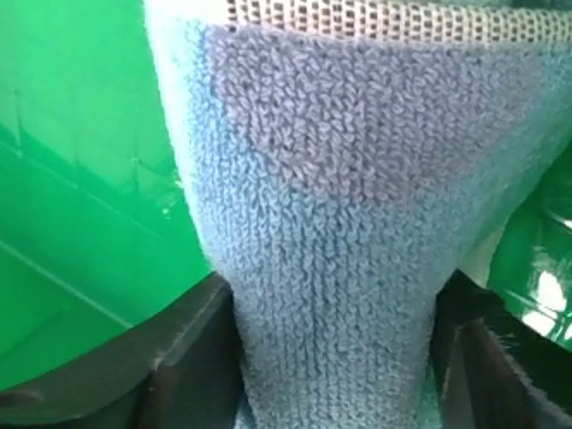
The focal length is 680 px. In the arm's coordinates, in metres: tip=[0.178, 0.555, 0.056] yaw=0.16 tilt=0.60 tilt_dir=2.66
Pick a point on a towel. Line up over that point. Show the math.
Towel: pixel (376, 76)
Where the gripper would land: (337, 282)
Gap right in the image: about 0.021 m
Gap up in the image: about 0.058 m
Image right, in the arm's axes = (cos(yaw), sin(yaw)) = (cos(0.16), sin(0.16)) = (0.987, 0.159)
Image up, in the arm's axes = (-sin(yaw), cos(yaw)) = (-0.159, 0.987)
Move = gap right * image right + gap up * image up = 0.021 * (0.987, 0.159) + 0.058 * (-0.159, 0.987) = (0.012, 0.061) m
New position = tip + move = (0.178, 0.555) + (0.012, 0.061) = (0.190, 0.616) m
Distance to move = sqrt(0.012^2 + 0.061^2) = 0.062 m
Lined up before the move (within 0.02 m)? 0.062 >= 0.02, so no
